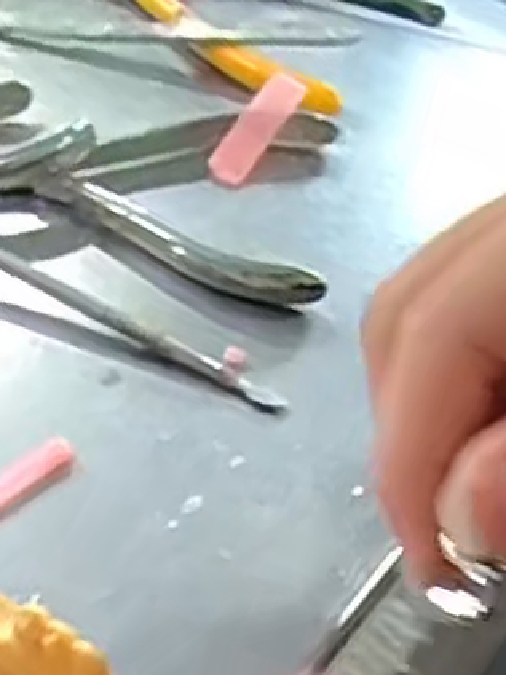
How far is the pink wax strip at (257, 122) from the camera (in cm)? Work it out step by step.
Opposite edges: (294, 76), (216, 182)
Real span ~ 4.1 cm
Span in pixels = sqrt((294 - 216)**2 + (182 - 76)**2) = 132 px
Focal length ~ 1200 px
Depth = focal length * real span / span in pixels = 1200 * 4.1 / 132 = 37.3 cm
